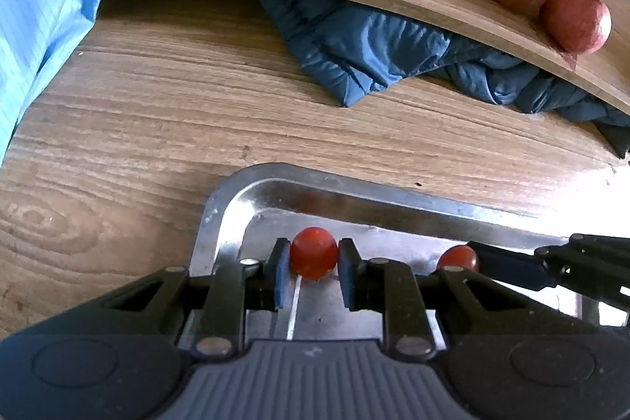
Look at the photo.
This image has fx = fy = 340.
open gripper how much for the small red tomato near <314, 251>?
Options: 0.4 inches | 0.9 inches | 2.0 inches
0.9 inches
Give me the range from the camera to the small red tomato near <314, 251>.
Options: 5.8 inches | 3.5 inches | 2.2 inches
5.8 inches
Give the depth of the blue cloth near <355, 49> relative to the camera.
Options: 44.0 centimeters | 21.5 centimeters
21.5 centimeters
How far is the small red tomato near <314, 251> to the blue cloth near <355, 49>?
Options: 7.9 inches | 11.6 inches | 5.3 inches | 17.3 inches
5.3 inches
